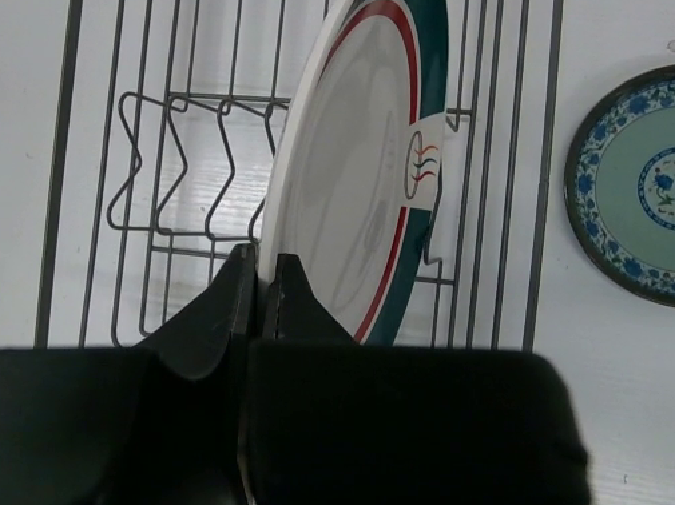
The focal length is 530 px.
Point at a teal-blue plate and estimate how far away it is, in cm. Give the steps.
Location: (642, 163)
Endpoints: (640, 75), (640, 295)
Size in pixels = 295 − 75 = 220 px
Actual size ≈ 13.7 cm
Depth = focal length × actual size ÷ size in pixels = 530 × 13.7 ÷ 220 = 33.0 cm
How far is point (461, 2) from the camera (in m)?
0.36
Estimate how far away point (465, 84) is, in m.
0.36
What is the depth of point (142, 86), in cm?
39.3
